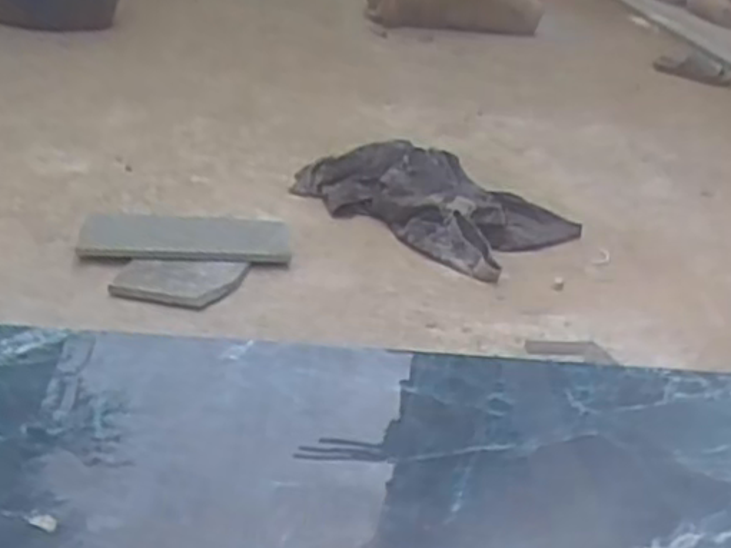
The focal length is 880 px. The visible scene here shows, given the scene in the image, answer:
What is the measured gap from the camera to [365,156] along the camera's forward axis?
5.180ft

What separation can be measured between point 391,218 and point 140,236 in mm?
421

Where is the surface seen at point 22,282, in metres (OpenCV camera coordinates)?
(-0.453, 0.011, 1.196)

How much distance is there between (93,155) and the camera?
1.627 m

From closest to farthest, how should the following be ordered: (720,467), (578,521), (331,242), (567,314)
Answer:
(578,521) → (720,467) → (567,314) → (331,242)

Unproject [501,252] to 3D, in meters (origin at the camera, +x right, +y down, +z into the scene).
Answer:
(0.225, -0.035, 1.452)

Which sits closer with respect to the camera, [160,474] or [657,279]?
[160,474]

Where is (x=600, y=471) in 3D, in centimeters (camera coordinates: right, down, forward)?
(21.1, 17.7, 78.6)

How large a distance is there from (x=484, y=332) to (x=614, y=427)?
1.221ft

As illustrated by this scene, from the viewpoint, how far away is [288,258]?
132.5cm

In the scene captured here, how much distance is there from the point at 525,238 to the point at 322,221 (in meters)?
0.349

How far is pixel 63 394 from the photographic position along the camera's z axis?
0.800 metres

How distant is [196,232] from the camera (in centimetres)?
133.9

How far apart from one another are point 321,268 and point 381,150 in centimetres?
31.9

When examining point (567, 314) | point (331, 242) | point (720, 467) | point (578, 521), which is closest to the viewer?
point (578, 521)

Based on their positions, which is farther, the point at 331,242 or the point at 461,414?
the point at 331,242

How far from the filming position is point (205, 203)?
1.559m

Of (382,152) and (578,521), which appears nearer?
(578,521)

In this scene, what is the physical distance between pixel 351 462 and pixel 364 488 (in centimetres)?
3.3

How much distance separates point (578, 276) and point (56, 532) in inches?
37.58

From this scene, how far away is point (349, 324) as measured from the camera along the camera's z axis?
4.020ft

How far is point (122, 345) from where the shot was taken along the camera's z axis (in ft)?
2.899

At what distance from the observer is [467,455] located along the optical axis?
0.791 metres
